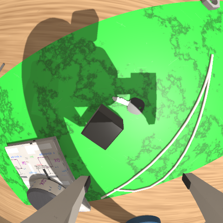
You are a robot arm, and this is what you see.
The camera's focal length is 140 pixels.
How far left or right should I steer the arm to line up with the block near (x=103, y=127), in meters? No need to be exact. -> 0.04 left
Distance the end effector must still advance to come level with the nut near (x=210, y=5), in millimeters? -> 49
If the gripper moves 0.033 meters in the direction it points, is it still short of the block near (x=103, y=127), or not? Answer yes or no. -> yes
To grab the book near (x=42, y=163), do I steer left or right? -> left
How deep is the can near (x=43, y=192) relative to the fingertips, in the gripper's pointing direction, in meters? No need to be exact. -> 0.05
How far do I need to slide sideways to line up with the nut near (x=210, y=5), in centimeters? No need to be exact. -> 11 right
